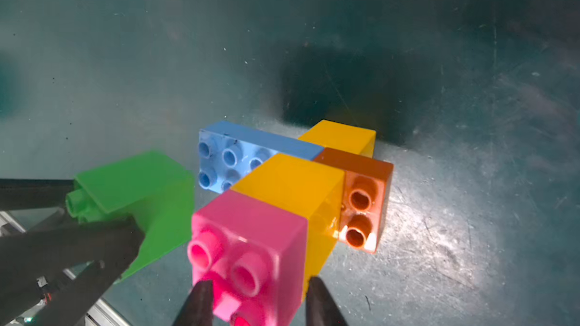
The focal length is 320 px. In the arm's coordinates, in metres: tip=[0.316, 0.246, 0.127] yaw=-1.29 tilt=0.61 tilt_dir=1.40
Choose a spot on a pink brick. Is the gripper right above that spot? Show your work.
Pink brick: pixel (261, 231)
Spot straight below the gripper: (250, 300)
Offset right in the picture ≈ 0.001 m
Offset up in the picture ≈ 0.018 m
Picture right, in the arm's axes = (cos(yaw), sin(yaw)) = (cos(-1.29), sin(-1.29)) = (0.277, -0.961)
Picture up, in the arm's axes = (-sin(yaw), cos(yaw)) = (0.961, 0.277)
Move = offset right × picture right + offset up × picture up = 0.001 × (0.277, -0.961) + 0.018 × (0.961, 0.277) = (0.018, 0.004) m
New position = tip + move = (0.316, 0.246) + (0.018, 0.004) = (0.334, 0.250) m
Distance to move = √(0.018² + 0.004²) = 0.018 m
Lined up (within 0.02 m)? 0.018 < 0.02, so yes
